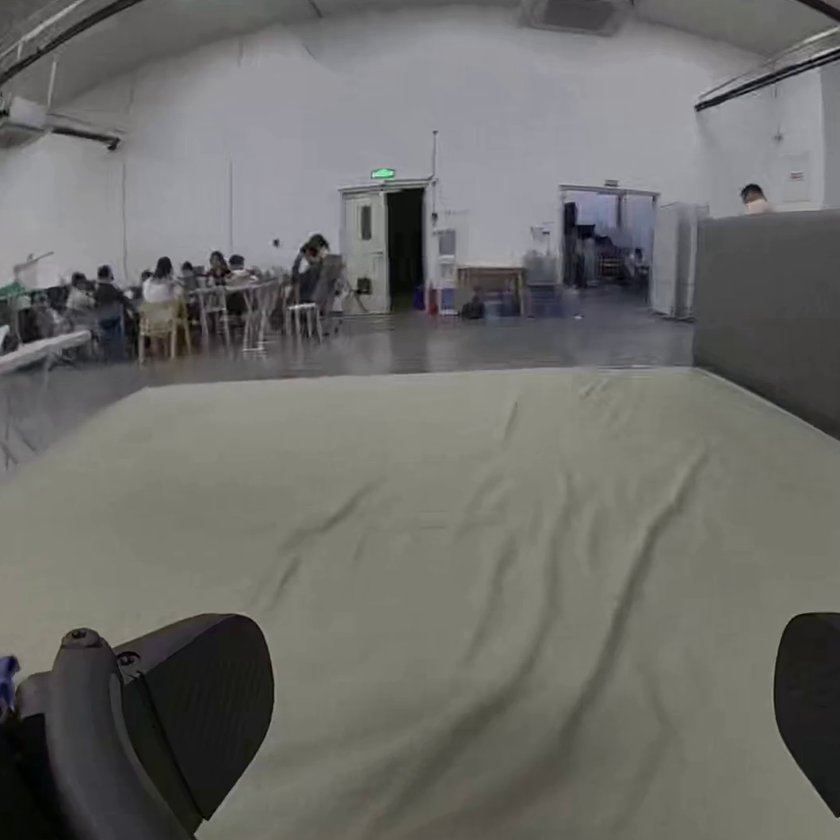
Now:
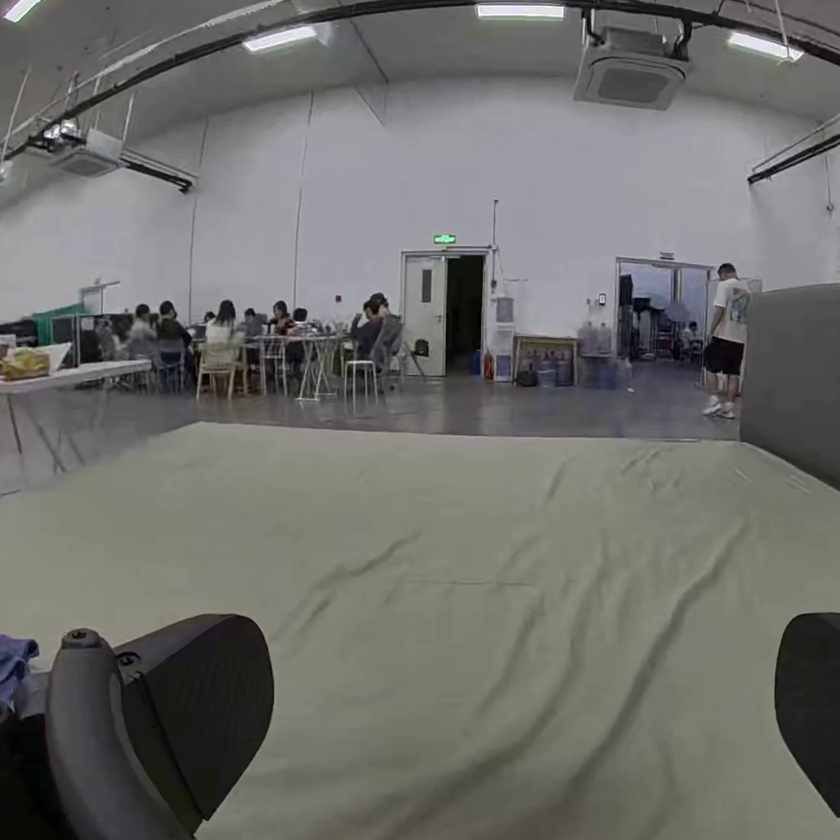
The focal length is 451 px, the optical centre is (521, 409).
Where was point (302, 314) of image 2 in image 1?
[239, 261]
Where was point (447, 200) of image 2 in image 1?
[384, 134]
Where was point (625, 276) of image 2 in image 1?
[569, 203]
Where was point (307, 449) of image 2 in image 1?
[258, 402]
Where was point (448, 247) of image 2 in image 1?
[387, 181]
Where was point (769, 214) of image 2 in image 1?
[715, 141]
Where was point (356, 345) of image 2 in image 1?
[297, 288]
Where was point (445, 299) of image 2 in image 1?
[386, 236]
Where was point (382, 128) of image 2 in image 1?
[315, 65]
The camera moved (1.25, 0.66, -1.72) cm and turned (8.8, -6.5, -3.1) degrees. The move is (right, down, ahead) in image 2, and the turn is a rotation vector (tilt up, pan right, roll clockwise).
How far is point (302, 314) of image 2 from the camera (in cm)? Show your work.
Match in image 1: (239, 261)
Lens distortion: too large to triangulate
Depth by eye ~ 629.0 cm
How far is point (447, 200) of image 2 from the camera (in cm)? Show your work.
Match in image 1: (384, 134)
Lens distortion: too large to triangulate
Depth by eye ~ 700.2 cm
